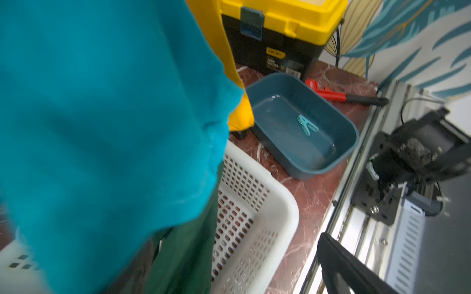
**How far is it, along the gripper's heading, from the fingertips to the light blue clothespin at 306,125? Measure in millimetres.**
approx. 327 millimetres

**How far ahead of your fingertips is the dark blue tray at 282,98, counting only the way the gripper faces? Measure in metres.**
approx. 0.400 metres

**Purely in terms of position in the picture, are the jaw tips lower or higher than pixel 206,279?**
higher

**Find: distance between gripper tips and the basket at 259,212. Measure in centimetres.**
approx. 21.3 centimetres

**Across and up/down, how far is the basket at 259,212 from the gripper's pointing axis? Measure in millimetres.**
right 43 millimetres / down 144 millimetres

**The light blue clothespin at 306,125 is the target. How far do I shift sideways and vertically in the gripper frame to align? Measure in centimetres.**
right 17.9 centimetres / down 5.3 centimetres

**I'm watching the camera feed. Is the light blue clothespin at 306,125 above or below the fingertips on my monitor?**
above

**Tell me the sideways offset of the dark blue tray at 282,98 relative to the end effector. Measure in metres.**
right 0.131 metres

